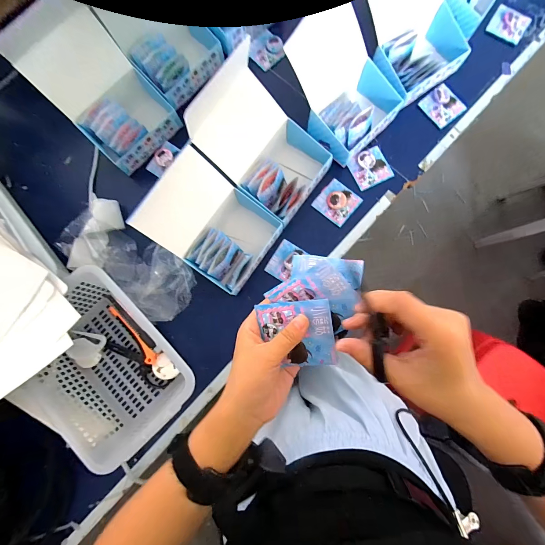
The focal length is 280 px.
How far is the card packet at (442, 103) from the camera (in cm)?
55.4
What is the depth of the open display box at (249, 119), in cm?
47.2
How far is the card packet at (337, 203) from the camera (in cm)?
52.7
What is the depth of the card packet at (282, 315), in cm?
26.8
